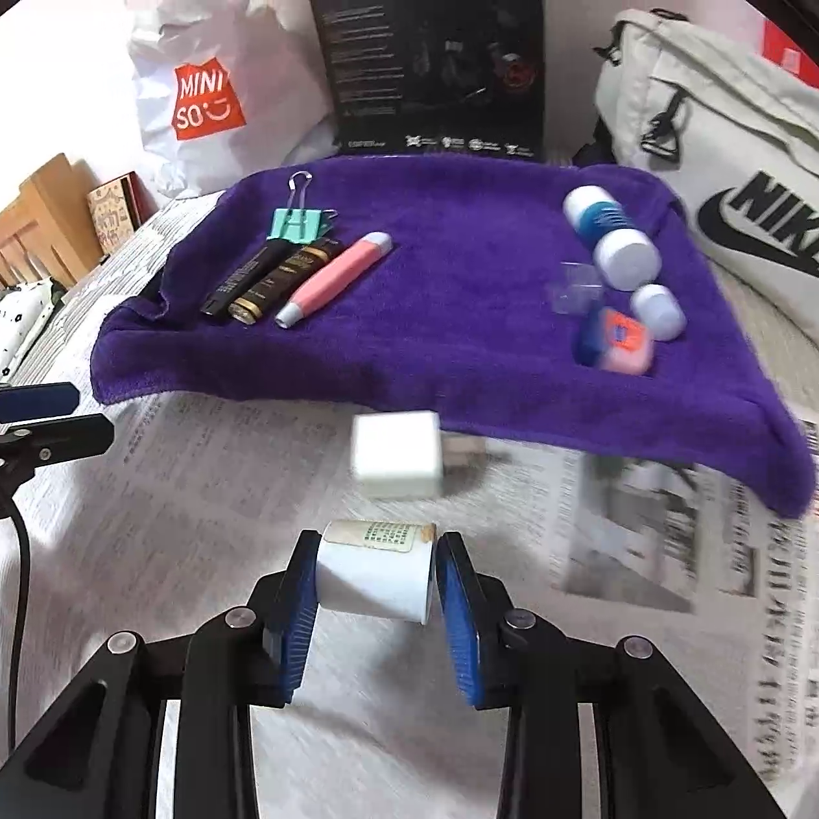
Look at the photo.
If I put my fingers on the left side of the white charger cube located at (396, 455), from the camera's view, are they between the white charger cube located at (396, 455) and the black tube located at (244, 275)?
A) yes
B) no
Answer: A) yes
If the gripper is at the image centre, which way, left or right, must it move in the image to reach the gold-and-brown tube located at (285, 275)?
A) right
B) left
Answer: B) left
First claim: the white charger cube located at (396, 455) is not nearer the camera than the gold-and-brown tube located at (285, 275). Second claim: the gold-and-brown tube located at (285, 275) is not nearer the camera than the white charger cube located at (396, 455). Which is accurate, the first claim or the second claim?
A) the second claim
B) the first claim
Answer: A) the second claim
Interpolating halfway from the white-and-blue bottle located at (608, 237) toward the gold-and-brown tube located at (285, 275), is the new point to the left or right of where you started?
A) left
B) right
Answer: A) left
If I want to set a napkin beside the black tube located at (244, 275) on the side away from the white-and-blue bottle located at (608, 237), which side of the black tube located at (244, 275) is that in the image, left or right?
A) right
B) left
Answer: B) left
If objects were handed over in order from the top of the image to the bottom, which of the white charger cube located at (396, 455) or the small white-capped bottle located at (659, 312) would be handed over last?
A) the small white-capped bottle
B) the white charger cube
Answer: B) the white charger cube
